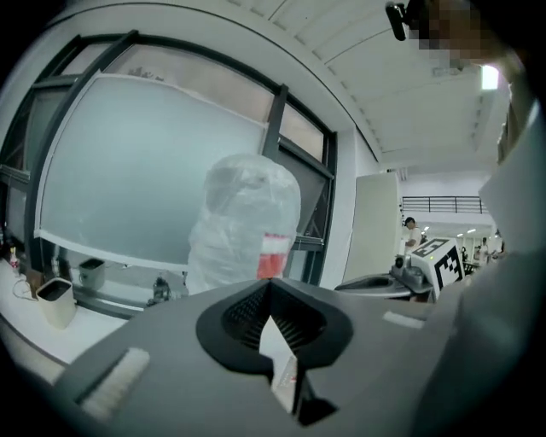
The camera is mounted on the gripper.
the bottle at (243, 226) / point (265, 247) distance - 5.5 centimetres
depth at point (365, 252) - 104.6 centimetres
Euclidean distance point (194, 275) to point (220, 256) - 7.8 centimetres
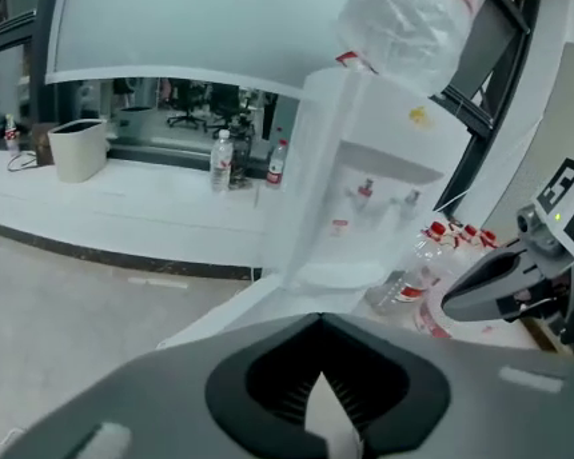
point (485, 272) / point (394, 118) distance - 23.5 centimetres
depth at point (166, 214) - 68.8 centimetres
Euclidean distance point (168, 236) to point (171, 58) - 76.2 centimetres
